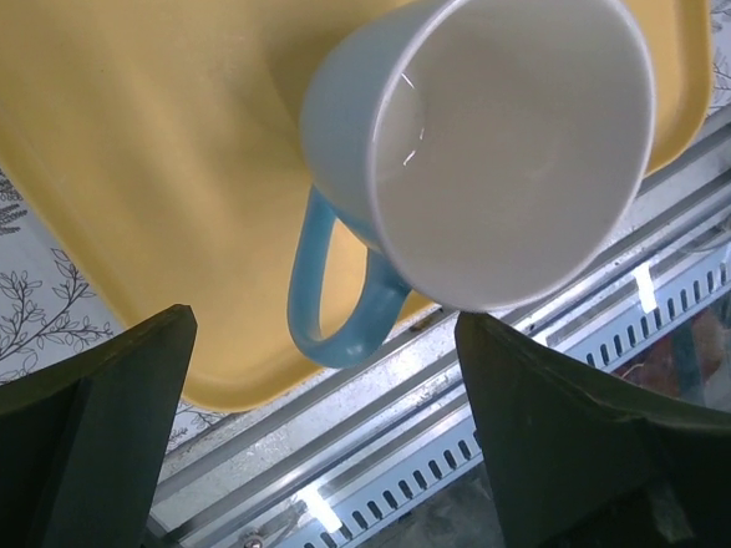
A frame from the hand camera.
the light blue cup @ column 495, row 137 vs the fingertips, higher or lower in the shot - higher
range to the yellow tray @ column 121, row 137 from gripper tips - 10.3 cm
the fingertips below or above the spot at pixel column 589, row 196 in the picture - below
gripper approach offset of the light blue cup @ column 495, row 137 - 5.9 cm
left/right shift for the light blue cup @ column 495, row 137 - 6.0 cm to the right
